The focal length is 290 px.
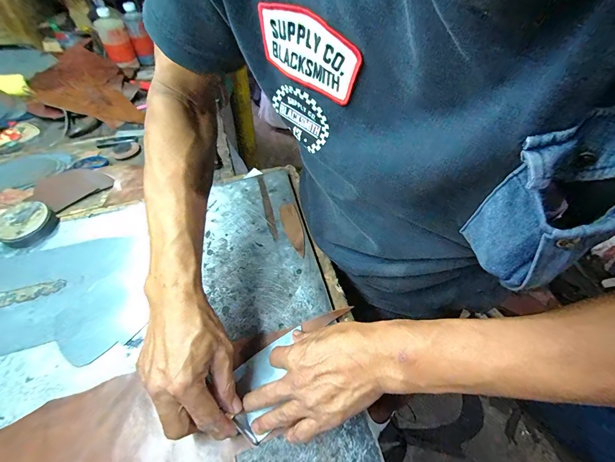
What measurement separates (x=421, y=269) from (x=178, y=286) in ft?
0.785

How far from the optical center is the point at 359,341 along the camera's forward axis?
9.88 inches

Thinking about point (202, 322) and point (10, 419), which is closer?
point (202, 322)

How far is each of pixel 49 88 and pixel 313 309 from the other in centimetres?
92.7

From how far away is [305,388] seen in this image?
0.850ft

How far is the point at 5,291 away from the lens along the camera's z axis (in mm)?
405

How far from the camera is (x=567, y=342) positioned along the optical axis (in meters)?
0.186

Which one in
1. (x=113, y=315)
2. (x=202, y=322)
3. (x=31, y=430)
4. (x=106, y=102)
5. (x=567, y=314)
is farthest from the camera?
(x=106, y=102)

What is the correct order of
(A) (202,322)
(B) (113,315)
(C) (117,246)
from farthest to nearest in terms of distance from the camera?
(C) (117,246), (B) (113,315), (A) (202,322)

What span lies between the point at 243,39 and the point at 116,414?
38.4 cm

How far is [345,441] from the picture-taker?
29.5cm

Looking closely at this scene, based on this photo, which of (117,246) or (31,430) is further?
(117,246)

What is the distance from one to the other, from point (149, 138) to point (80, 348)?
0.267 meters

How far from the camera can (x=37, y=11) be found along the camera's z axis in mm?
925

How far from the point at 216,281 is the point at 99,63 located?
86.7cm

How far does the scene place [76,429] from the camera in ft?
1.002

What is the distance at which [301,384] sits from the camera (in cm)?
26.1

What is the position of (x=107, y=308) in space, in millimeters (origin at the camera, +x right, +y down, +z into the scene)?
(-264, 102, 388)

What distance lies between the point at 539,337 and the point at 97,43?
1242 mm

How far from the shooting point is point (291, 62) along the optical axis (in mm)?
208

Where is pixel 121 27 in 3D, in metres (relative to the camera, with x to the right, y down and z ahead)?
(-0.538, -0.586, 0.851)

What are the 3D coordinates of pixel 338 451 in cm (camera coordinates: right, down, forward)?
(3.1, 21.7, 29.1)

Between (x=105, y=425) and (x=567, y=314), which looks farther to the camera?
(x=105, y=425)
